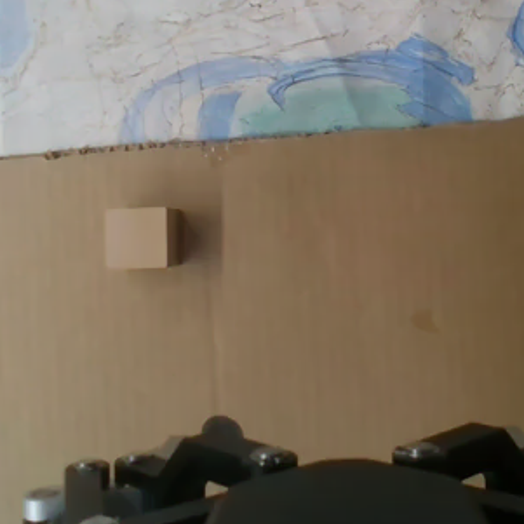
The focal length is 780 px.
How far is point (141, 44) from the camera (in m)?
0.439
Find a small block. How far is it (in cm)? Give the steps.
Position in the image: (141, 228)
Edge pixels: (107, 238), (181, 238)
Size in the image = 181 - 107 = 74 px
Real size: about 3.9 cm
Distance = focal length * real size / size in the image = 780 * 3.9 / 74 = 41.1 cm
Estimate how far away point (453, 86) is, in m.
0.441
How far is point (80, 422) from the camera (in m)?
0.433
